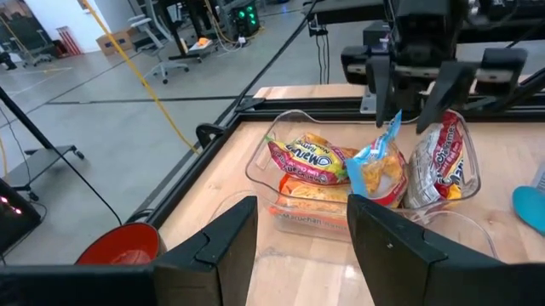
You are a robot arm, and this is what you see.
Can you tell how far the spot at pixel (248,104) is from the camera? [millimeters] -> Close to 695 millimeters.
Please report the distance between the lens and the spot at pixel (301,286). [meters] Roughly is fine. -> It's 0.33 meters away.
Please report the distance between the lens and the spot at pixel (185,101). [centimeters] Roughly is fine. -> Roughly 313 centimeters from the viewpoint.
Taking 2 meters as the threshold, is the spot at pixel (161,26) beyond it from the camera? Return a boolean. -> true
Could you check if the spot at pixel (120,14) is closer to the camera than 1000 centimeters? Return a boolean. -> true
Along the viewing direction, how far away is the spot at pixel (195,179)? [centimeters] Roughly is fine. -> Close to 53 centimeters.
